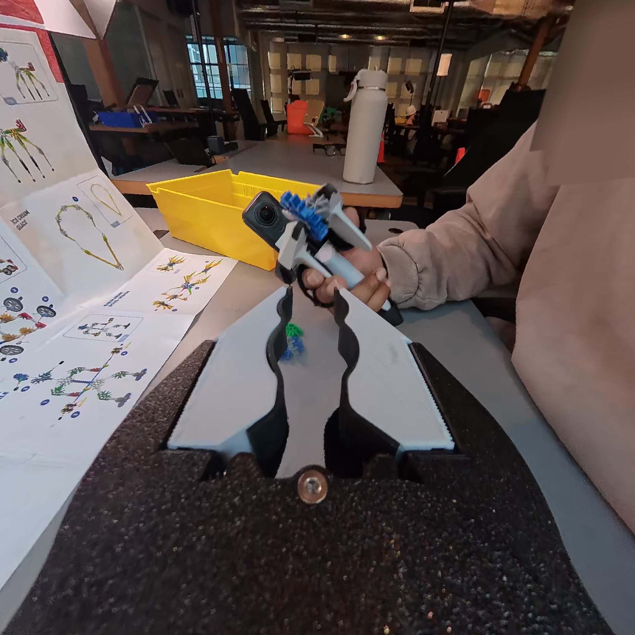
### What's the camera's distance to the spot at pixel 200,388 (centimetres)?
7.8

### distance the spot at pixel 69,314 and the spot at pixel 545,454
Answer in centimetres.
54.9

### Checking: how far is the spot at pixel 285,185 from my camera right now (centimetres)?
58.6

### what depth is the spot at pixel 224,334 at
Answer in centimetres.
9.9

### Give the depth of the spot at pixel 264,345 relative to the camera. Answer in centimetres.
9.4

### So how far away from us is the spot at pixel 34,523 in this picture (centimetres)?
18.0

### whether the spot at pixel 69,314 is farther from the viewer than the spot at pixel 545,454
yes

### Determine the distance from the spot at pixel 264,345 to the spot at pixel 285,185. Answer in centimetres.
57.9

